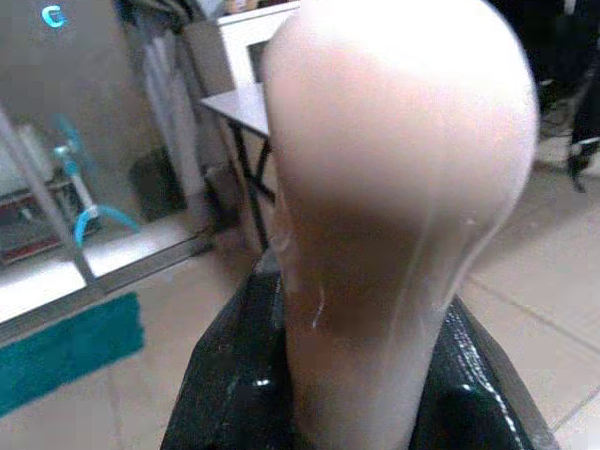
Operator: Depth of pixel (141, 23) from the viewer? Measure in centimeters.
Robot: About 110.1 cm
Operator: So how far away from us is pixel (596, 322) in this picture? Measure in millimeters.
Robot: About 967 mm
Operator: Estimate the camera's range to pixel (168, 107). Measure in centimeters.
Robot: About 120.7 cm
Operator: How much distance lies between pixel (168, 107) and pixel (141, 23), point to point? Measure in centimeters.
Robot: About 23.0 cm
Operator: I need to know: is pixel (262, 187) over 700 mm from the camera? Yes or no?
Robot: Yes
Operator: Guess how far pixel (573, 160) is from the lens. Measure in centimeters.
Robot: About 62.7 cm
